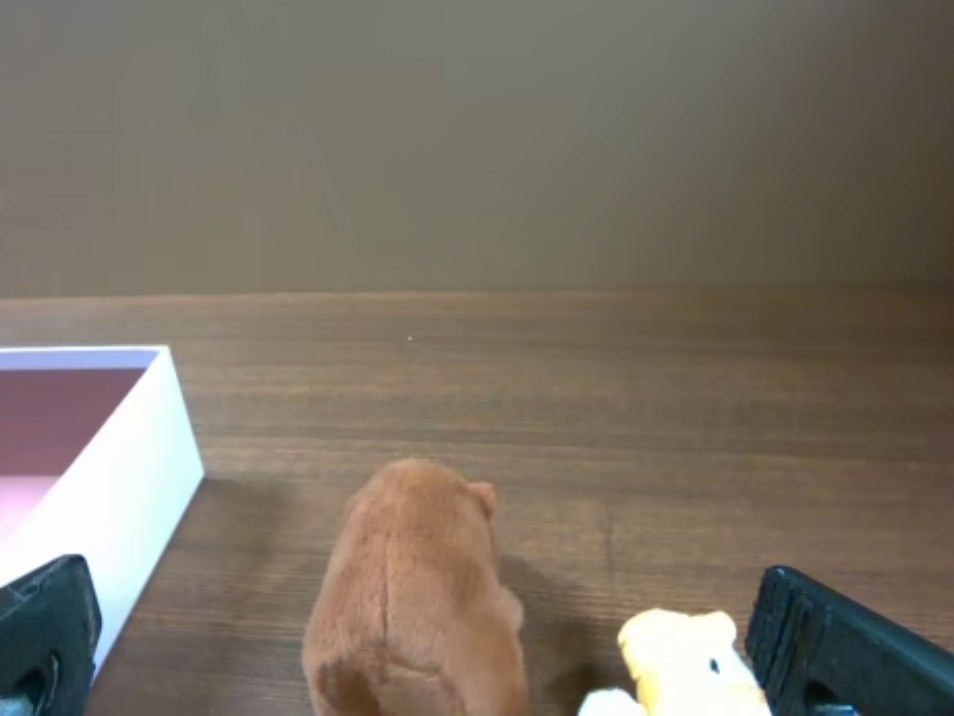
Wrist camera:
If the image were flipped only top to bottom, which side of the brown plush at x=411, y=640 would the white toy at x=693, y=677 be on, right or left?
Answer: Right
If a vertical line is drawn on the image halfway between the brown plush at x=411, y=640 and the white toy at x=693, y=677, is the brown plush at x=411, y=640 to its right or left?
Answer: Left
